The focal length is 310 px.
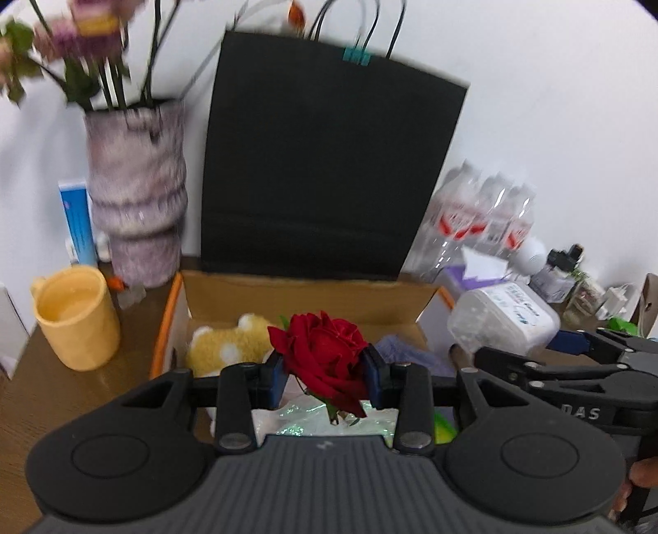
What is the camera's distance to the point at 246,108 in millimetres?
252

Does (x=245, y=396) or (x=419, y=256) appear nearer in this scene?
(x=245, y=396)

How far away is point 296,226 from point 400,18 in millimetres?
317

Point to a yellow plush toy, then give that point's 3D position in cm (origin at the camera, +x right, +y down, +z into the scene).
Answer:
(226,342), at (-9.1, 6.1, 26.8)

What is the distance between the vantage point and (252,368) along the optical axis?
100 millimetres

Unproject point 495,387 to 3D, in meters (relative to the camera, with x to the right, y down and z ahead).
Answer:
(0.053, 0.035, 0.081)

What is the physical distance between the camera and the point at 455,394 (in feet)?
0.298

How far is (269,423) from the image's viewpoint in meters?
0.220

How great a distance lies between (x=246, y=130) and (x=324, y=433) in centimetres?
27.9

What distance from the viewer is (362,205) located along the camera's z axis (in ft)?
1.084

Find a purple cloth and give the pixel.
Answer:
(405, 353)

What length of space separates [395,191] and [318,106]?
0.410 feet

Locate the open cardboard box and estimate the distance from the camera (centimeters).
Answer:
(313, 298), 36.1 centimeters

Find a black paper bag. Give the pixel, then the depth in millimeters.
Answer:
(329, 164), 298 millimeters

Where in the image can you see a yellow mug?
(76, 316)

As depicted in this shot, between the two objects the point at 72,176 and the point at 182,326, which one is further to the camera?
the point at 72,176

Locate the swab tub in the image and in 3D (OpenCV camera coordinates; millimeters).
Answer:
(502,320), at (113, 28, 173)

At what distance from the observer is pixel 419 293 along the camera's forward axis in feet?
1.289

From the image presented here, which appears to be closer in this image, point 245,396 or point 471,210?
point 245,396

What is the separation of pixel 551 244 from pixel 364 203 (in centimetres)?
55.0

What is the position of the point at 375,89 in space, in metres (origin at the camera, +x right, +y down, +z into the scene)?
(0.048, -0.181, 0.256)

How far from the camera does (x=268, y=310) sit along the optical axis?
0.360m

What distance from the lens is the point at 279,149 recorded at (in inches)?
11.09
